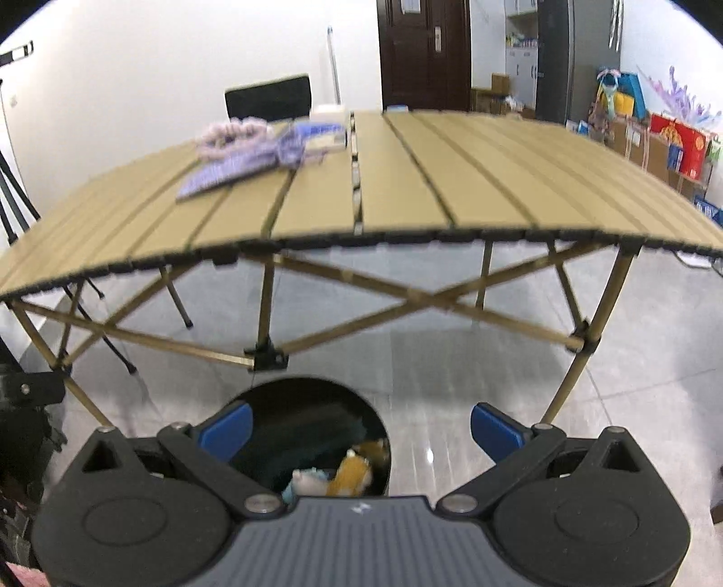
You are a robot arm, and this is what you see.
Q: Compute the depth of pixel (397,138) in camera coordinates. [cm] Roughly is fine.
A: 38
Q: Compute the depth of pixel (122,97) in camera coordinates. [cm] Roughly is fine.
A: 125
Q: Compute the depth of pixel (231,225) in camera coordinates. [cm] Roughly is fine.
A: 22
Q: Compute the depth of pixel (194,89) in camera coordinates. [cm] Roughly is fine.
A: 134
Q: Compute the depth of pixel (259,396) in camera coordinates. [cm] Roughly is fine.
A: 40
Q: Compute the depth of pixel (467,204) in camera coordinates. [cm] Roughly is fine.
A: 22
